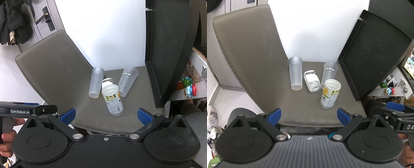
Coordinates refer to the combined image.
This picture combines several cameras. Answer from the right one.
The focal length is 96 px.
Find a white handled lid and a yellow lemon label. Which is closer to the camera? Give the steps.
White handled lid: pixel (311, 80), depth ~ 43.2 cm
Yellow lemon label: pixel (329, 95), depth ~ 33.6 cm
Comparison: 33.6 < 43.2
Closer: yellow lemon label
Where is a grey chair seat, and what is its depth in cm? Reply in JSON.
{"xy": [305, 103], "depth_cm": 41.5}
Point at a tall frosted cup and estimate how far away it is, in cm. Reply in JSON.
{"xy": [296, 75], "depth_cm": 45.4}
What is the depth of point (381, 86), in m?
0.356
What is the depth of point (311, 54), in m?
0.608
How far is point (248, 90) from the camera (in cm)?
20.7
